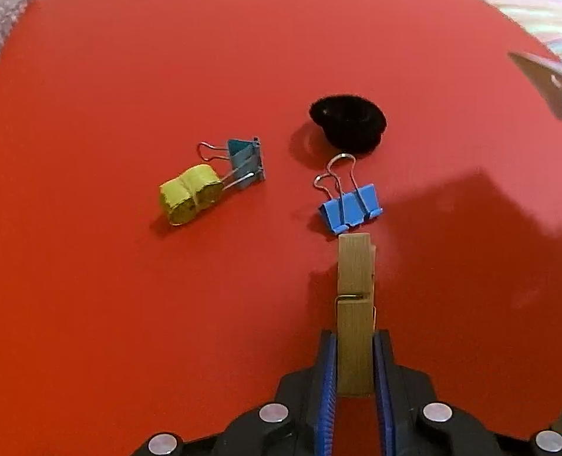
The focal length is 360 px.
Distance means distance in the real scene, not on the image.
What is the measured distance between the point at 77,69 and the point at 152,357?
9.68 inches

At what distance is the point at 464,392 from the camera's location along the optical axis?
12.1 cm

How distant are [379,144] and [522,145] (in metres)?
0.098

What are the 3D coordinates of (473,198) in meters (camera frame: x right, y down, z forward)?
(0.097, -0.017, 0.166)

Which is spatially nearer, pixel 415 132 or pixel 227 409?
pixel 227 409

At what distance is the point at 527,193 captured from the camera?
0.167 m

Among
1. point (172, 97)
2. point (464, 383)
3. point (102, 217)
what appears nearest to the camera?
point (464, 383)

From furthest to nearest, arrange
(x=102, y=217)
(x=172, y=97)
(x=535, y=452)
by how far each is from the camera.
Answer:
(x=172, y=97), (x=102, y=217), (x=535, y=452)

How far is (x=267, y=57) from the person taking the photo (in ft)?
0.752

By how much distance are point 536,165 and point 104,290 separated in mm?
247

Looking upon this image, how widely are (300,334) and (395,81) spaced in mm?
169

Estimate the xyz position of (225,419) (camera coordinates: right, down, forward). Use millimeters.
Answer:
(-24, 72, 124)

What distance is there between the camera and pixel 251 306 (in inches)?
5.75

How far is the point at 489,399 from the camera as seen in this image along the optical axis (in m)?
0.118

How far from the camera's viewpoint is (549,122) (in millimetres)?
198

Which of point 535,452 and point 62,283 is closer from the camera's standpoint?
point 535,452

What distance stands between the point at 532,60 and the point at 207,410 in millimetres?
182

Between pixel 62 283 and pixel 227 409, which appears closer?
pixel 227 409

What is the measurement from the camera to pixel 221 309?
146 mm

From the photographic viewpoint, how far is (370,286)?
125 mm

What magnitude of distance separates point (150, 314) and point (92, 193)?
0.081 meters

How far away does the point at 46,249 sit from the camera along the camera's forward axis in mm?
166

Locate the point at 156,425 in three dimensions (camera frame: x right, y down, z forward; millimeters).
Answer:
(-54, 76, 123)
